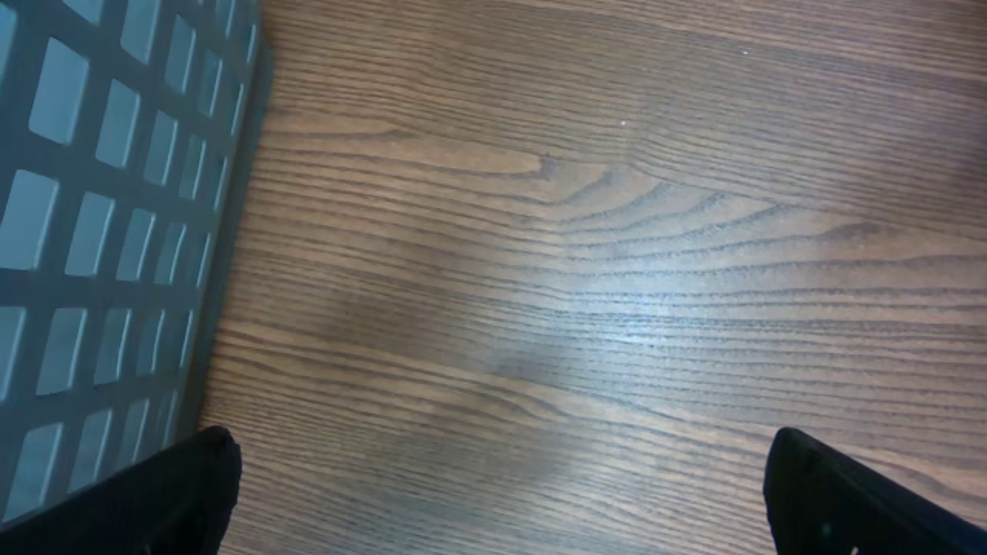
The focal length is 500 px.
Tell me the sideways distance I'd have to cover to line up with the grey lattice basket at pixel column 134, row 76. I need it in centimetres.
Left by 11.8 cm.
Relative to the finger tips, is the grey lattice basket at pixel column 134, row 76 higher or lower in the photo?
Higher.
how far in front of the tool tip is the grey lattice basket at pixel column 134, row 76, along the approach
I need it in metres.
~0.104 m.
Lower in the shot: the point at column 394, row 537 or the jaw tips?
The point at column 394, row 537.
